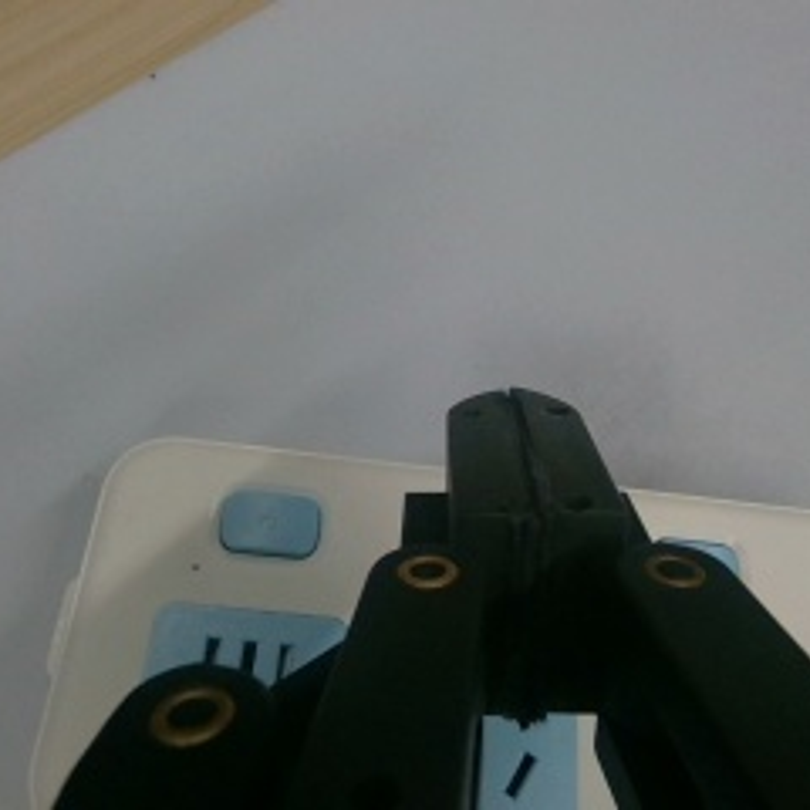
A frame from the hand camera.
> What is the direct line distance between the blue button at (271, 521) and the power strip at (804, 565)?
[a] 3.8 centimetres
[b] 10.9 centimetres
[c] 6.4 centimetres
[b]
> How wide does the blue button at (271, 521) measure?
1.2 centimetres
> Need to know how long the blue button at (271, 521) is before moving on.
1.9 centimetres
